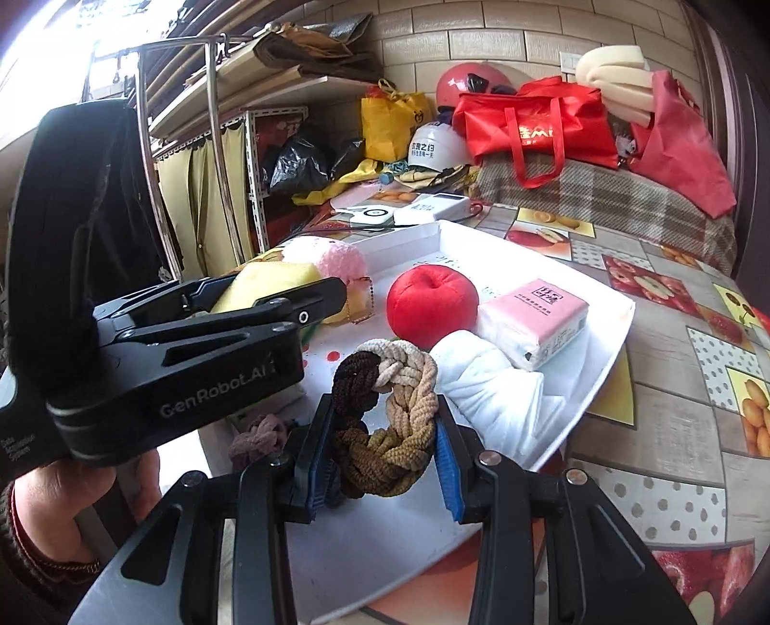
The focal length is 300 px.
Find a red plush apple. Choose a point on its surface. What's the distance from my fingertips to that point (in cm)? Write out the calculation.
Where the fingertips would meet: pixel (383, 407), depth ≈ 12.9 cm
Red plush apple: pixel (430, 305), depth ≈ 19.1 cm
Forward = object depth - fingertip depth = 19.1 - 12.9 = 6.2 cm
Right of the fingertips ≈ 3.1 cm
Down from the fingertips ≈ -5.0 cm
Total distance = √(forward² + right² + down²) = √(6.2² + 3.1² + (-5.0)²) = 8.5 cm
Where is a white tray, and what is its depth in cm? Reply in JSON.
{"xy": [611, 331], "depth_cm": 19.4}
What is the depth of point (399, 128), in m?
0.766
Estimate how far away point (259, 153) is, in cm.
87.4
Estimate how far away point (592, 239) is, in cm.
40.0
